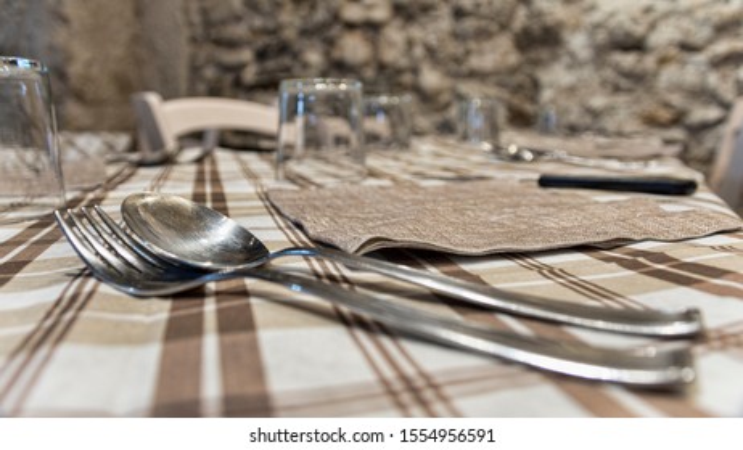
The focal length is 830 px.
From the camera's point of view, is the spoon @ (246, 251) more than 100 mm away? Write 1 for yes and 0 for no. 1
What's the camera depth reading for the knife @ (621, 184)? 461 mm
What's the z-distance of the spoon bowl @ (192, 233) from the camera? 316 mm
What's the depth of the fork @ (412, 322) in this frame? 236 mm
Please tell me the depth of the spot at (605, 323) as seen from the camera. 242 mm
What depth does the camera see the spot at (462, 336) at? 231 mm
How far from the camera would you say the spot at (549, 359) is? 223 mm
